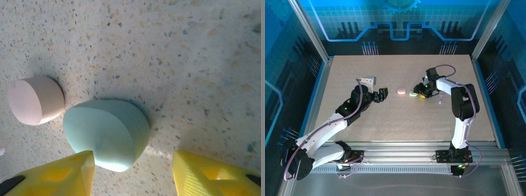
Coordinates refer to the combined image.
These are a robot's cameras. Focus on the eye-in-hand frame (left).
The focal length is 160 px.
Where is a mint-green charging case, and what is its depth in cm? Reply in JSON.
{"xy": [106, 132], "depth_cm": 8.7}
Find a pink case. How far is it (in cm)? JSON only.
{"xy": [36, 100], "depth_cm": 12.1}
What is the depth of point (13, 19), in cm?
14.8
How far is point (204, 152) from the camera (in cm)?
8.7
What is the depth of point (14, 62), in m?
0.172
